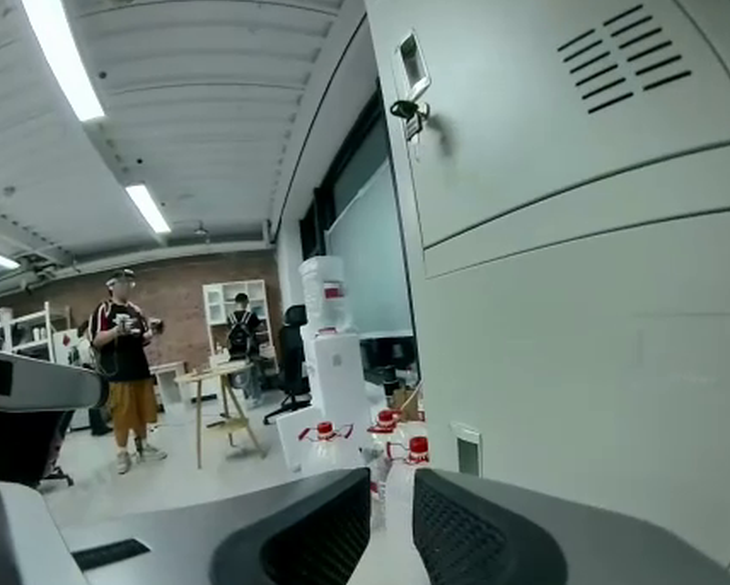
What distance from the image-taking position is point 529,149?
0.491 feet

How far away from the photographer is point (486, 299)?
189 mm

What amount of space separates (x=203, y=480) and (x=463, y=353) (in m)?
2.03

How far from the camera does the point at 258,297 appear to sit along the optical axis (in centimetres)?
406.6

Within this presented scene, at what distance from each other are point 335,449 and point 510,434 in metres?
0.87

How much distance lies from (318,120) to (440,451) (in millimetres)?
2548

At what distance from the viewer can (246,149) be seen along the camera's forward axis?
101.10 inches

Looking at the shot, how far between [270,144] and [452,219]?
3.00 metres

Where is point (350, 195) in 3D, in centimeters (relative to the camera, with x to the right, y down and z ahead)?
(-14.7, -94.1, 249.3)

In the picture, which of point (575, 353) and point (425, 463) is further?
point (425, 463)

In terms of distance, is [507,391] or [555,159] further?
[507,391]

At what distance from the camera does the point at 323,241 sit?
3.17m

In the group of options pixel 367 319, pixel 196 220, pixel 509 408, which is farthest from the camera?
pixel 196 220

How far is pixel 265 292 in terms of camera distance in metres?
4.19

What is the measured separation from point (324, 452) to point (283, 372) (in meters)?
1.58

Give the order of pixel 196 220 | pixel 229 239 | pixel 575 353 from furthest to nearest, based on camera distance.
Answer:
1. pixel 229 239
2. pixel 196 220
3. pixel 575 353

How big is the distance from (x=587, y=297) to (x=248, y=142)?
3122 millimetres

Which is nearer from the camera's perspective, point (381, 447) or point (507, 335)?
point (507, 335)

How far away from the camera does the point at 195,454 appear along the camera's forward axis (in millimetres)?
1745

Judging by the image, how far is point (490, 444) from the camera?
18.1 centimetres

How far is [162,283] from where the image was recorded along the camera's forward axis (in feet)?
12.36

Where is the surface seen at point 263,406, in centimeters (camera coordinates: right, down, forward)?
(-130.1, 138.2, 293.1)

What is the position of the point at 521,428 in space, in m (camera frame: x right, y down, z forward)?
(0.118, 0.100, 0.155)
